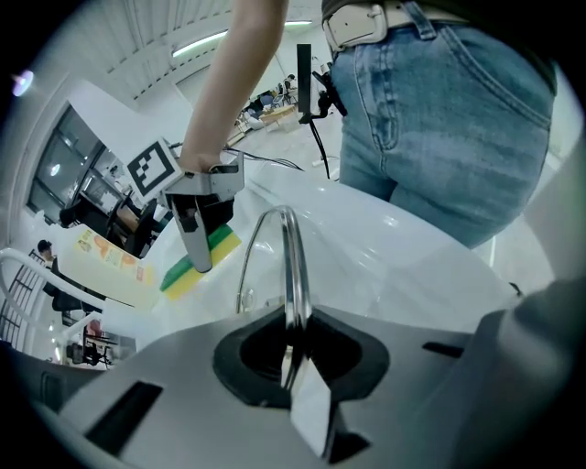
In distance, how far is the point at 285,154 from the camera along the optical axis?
76.73 inches

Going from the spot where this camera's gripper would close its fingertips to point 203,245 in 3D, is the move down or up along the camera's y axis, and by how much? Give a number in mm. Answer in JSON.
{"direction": "up", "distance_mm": 38}

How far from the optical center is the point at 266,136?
2629 millimetres

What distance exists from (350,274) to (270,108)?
144.10 inches

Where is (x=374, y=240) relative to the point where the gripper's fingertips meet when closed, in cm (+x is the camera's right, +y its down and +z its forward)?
(7.7, -4.7, 2.5)

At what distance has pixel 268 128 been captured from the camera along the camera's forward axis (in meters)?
2.829

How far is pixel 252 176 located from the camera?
0.267m

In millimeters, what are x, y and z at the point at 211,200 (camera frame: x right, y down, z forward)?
(-120, -49, 179)

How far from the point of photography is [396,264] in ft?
0.387

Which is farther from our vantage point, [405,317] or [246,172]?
[246,172]

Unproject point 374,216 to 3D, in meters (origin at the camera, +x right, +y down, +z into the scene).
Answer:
(0.089, -0.020, 0.141)

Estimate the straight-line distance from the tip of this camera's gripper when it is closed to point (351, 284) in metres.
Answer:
0.058

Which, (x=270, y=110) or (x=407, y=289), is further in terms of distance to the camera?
(x=270, y=110)

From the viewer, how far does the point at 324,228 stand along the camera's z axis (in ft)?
0.544

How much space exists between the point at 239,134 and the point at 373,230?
14.308 feet

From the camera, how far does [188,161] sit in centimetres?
14.5

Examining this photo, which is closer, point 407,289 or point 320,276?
point 407,289

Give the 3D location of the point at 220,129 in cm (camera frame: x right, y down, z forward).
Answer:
(-9.9, -13.9, 14.4)

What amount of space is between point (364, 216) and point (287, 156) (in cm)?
210.7

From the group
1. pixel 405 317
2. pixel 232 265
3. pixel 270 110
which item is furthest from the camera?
pixel 270 110

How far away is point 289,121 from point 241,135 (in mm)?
1599

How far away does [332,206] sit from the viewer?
0.168m

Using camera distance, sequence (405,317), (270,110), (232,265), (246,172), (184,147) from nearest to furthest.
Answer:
(405,317), (184,147), (246,172), (232,265), (270,110)

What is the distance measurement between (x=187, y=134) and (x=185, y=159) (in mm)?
40

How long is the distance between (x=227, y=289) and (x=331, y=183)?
0.360 meters

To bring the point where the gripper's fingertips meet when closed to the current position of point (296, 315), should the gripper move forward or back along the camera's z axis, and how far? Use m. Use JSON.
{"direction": "back", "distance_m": 0.022}

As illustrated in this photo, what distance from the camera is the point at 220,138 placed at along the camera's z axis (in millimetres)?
152
